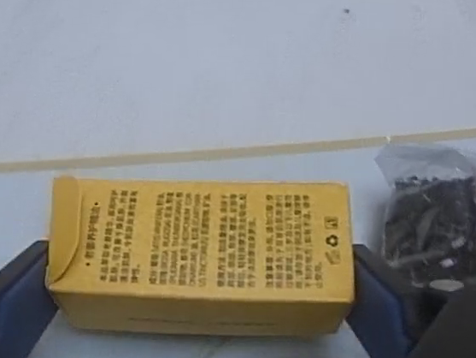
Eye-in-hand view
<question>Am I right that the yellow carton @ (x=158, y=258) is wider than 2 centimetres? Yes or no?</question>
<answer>yes</answer>
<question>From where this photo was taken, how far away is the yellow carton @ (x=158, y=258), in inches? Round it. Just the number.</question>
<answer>5</answer>
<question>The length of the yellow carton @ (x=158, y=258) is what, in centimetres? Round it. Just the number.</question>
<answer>7</answer>
